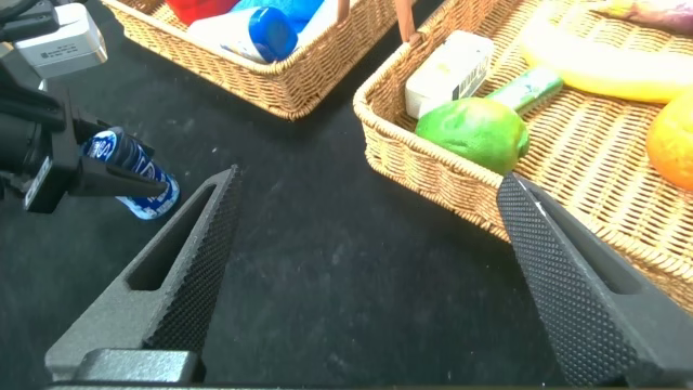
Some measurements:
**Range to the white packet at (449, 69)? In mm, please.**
I'd say 297 millimeters.

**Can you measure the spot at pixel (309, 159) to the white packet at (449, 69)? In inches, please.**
Straight line: 5.9 inches.

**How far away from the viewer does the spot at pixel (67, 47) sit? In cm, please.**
23.3 centimeters or so.

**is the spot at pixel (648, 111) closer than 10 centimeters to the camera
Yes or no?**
no

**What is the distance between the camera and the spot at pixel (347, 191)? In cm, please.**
Maybe 31.4 centimeters.

